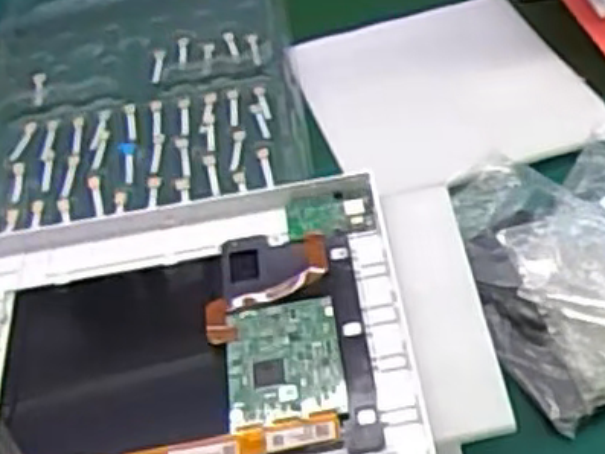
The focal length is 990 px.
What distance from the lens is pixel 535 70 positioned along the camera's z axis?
3.354 ft

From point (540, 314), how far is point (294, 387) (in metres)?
0.205

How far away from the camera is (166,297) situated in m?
1.511

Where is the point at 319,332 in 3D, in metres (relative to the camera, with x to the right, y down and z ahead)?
(0.011, 0.070, 0.657)

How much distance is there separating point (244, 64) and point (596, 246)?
510 mm

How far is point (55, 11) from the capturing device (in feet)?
4.382

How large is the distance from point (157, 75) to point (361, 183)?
47.8 cm

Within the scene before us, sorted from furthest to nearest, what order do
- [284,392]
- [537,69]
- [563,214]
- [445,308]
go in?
[537,69] > [563,214] > [445,308] > [284,392]

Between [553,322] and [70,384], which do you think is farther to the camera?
[70,384]

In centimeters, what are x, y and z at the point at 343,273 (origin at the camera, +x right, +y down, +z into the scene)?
(3.0, 3.3, 71.2)

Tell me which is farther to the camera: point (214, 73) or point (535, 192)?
point (214, 73)

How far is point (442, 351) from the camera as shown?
0.658 m

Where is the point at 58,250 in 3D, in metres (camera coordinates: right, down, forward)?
(-0.183, 0.018, 0.775)

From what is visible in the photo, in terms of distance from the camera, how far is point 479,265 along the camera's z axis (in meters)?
0.791

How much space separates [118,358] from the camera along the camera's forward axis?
1.460 m

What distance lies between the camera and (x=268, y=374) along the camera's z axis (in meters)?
0.633

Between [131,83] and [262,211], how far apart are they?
0.451 m

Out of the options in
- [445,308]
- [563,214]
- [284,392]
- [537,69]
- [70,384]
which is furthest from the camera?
[70,384]

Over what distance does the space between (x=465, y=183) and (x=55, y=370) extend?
836 mm

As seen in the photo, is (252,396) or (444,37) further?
(444,37)

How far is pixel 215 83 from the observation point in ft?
3.659

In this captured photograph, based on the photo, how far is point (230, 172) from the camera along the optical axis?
973mm

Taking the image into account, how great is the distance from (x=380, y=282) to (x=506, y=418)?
14.4cm
